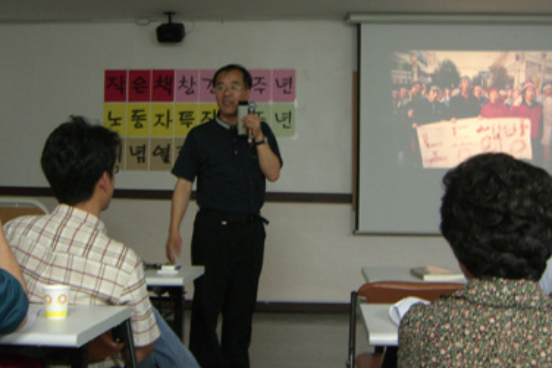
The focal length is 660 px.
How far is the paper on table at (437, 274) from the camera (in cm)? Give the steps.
Opposite edges: (410, 272), (463, 275)
True span ≈ 20.2 cm
Apparent span = sqrt((463 - 410)^2 + (275 - 272)^2) = 53 px
Depth = focal length * true span / apparent span = 660 * 20.2 / 53 = 251.5 cm
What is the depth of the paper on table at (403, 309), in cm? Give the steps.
Opposite edges: (392, 322), (424, 299)
True span ≈ 9.7 cm
Apparent span = sqrt((424 - 392)^2 + (322 - 299)^2) = 39 px
Depth = focal length * true span / apparent span = 660 * 9.7 / 39 = 164.2 cm
